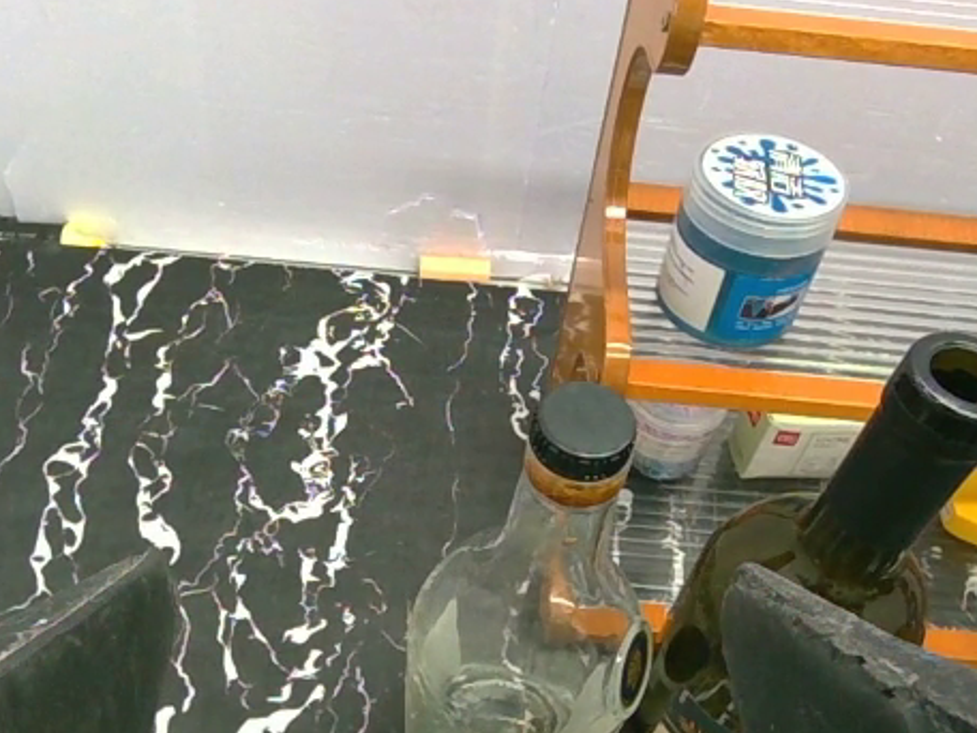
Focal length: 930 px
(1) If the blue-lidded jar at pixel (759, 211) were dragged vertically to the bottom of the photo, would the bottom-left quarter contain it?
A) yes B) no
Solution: B
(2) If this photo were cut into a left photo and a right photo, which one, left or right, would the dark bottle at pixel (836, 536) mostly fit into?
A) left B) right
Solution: B
